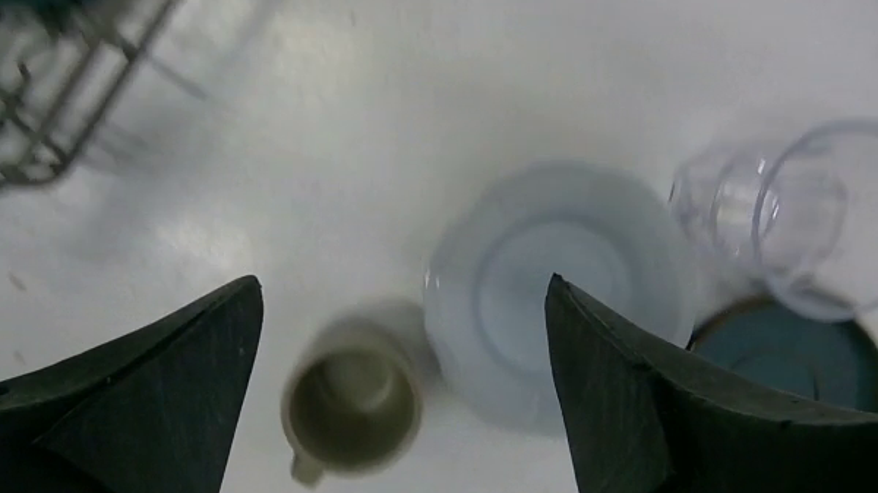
**Question:** To drop the dish rack near <31, 79> out of the shot soonest, which way should the camera pan, left or right?
**Answer:** right

**Question:** If someone blew on the dish rack near <31, 79> from the side facing away from the middle of the photo, which way would it drift in the image, left or right?
**Answer:** right

